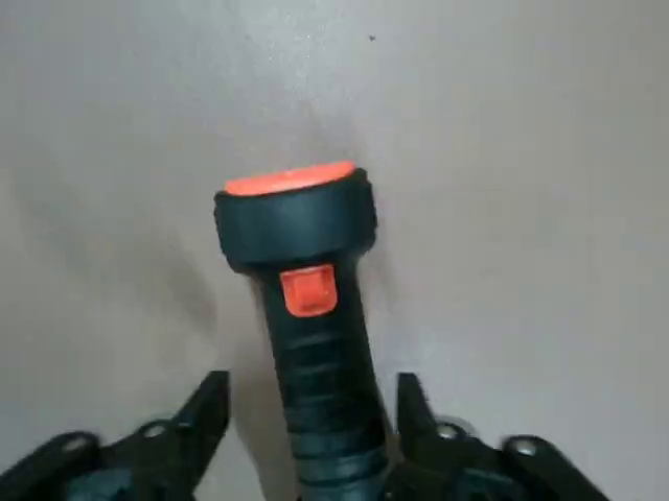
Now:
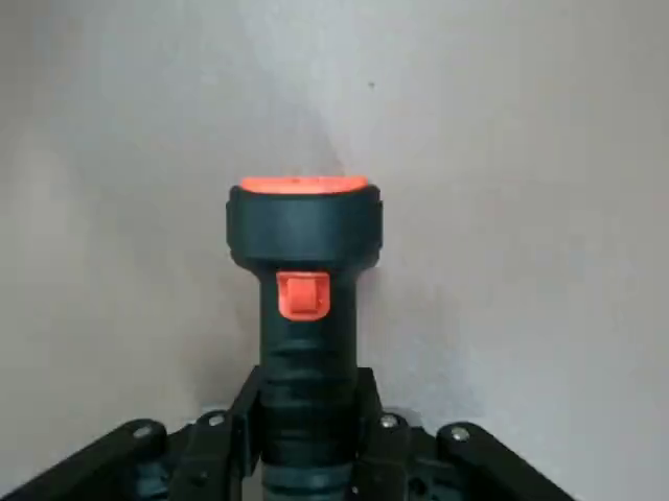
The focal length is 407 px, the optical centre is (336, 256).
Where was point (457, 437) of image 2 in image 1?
on the gripper
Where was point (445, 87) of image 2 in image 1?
[451, 54]
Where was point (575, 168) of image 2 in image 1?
[569, 160]
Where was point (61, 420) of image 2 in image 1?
out of view
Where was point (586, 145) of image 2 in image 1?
[583, 137]
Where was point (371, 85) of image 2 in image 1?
[371, 39]
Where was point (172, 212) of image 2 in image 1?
[125, 159]
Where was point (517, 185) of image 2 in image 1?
[512, 171]
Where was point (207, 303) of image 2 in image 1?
[160, 269]
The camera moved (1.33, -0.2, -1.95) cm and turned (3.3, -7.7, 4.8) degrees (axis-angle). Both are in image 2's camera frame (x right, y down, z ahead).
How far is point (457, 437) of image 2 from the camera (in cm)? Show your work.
Same point in image 1: it moves with the camera, so can't triangulate
Depth by eye ≈ 10.0 cm
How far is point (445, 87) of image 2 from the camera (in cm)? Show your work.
Same point in image 1: (451, 54)
Lens distortion: small
Without the rotation = (451, 54) rotated by (-3.3, 7.7, -4.8) degrees = (491, 63)
Parallax in x = 491 − 445 = 46 px
Pixels from centre = 491 − 336 = 155 px
Depth = (focal length × move right − pixels from centre × move ahead) ÷ parallax = (407 × 1.33 − 155 × (-1.95)) ÷ 46 = (541.31 − (-302.25)) ÷ 46 = 843.56 ÷ 46 = 18.3 cm
